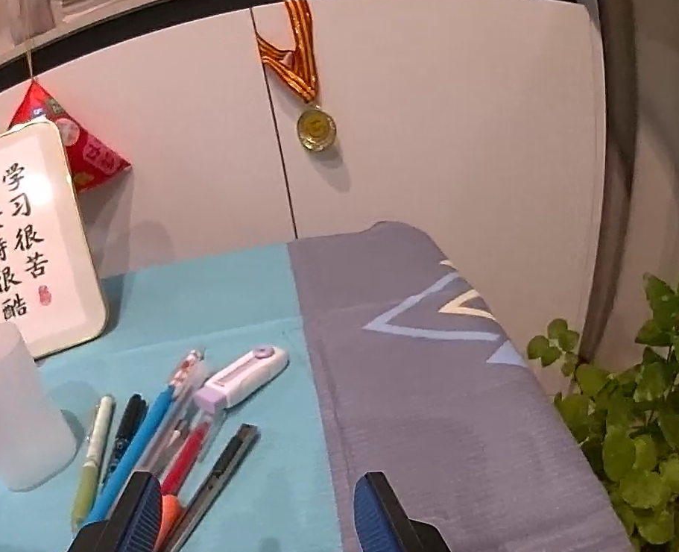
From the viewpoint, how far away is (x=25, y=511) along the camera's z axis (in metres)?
0.214

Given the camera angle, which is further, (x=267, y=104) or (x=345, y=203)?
(x=345, y=203)

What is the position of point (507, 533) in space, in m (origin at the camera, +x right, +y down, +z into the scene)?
(0.091, 0.122, 0.194)

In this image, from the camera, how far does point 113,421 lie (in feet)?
0.958

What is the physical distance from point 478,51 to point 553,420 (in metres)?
0.551

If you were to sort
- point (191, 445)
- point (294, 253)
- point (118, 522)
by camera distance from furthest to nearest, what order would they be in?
point (294, 253) > point (191, 445) > point (118, 522)

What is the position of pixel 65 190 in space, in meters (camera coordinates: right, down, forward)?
(-0.263, -0.096, 0.392)

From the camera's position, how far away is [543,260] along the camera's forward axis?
0.760 metres

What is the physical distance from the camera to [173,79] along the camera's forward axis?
601 millimetres

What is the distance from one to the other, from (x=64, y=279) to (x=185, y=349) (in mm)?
151

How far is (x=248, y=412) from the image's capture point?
293 millimetres

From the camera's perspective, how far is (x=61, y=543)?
7.69 inches

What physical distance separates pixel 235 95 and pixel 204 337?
0.401m

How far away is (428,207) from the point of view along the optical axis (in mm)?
714

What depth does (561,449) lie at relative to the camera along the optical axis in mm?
239

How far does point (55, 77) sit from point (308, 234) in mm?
479

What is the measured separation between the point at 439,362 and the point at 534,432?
9.1 centimetres

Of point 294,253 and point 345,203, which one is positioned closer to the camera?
point 294,253

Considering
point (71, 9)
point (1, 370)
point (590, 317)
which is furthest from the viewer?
point (590, 317)

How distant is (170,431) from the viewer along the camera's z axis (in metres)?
0.264

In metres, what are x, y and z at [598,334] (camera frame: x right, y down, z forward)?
(0.549, 0.094, 0.851)

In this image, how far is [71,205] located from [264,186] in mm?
333

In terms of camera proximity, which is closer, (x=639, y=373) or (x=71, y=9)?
(x=639, y=373)
